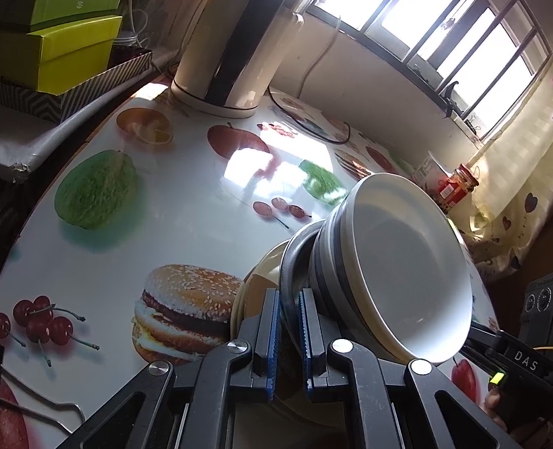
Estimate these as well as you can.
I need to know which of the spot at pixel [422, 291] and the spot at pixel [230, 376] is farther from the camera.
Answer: The farther one is the spot at pixel [422, 291].
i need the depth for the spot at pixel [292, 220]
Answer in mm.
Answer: Somewhere near 261 mm.
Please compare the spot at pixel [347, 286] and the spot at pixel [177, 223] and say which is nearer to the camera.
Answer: It looks like the spot at pixel [347, 286] is nearer.
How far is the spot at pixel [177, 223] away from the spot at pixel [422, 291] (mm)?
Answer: Approximately 187 mm.
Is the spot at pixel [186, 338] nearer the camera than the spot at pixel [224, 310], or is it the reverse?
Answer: The spot at pixel [186, 338], I think.
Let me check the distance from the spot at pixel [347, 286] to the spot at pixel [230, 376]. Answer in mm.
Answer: Straight line: 55 mm.
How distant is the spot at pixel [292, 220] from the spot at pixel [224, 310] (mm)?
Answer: Straight line: 124 mm.
